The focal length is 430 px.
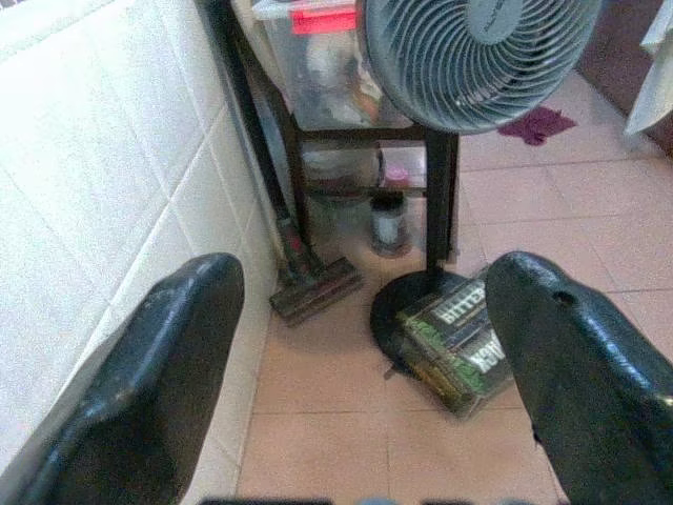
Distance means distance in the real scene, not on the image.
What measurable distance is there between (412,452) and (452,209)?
486mm

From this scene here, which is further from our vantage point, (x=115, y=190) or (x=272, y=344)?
(x=272, y=344)

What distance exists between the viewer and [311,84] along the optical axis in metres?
0.761

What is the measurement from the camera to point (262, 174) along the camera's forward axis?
2.853 ft

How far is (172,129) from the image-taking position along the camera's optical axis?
56.8 centimetres

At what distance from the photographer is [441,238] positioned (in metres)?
0.761

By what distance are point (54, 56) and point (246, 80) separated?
0.423 metres

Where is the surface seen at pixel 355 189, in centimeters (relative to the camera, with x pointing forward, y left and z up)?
(93.5, -3.3, 13.8)

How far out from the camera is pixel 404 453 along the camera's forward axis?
739mm

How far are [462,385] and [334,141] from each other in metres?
0.506

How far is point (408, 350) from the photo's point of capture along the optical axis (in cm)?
80.4

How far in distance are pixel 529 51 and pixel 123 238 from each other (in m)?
0.468

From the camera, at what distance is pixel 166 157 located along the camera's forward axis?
1.795 feet

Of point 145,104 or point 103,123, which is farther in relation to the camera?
point 145,104

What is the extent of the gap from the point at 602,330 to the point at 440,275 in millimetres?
777

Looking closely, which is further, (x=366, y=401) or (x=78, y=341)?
(x=366, y=401)

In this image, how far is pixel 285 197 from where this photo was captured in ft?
3.142

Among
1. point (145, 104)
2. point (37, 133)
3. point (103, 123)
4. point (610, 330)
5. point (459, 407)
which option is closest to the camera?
point (610, 330)

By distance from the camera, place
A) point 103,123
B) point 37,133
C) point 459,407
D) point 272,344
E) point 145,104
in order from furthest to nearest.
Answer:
point 272,344
point 459,407
point 145,104
point 103,123
point 37,133

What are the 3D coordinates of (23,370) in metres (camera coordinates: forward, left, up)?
(0.338, 0.253, -0.094)

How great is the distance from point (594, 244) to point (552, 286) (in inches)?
42.01

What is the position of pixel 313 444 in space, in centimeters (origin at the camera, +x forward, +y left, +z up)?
(76.1, 4.8, -34.2)

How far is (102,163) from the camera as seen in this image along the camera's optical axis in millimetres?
433
